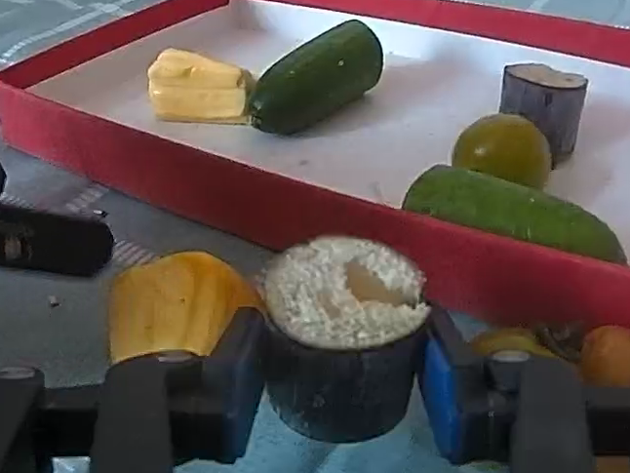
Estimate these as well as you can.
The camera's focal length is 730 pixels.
> Measure the width of the dark green cucumber seen at (327,72) from the image.
About 1.3 in.
> In three-dimensional space, how far apart are the dark green cucumber seen at (327,72) and the green round fruit seen at (506,147)?
Roughly 3.8 in.
> As seen in the photo, which lies farther from the camera: the red tray or the dark green cucumber seen at (327,72)?
The farther one is the dark green cucumber.
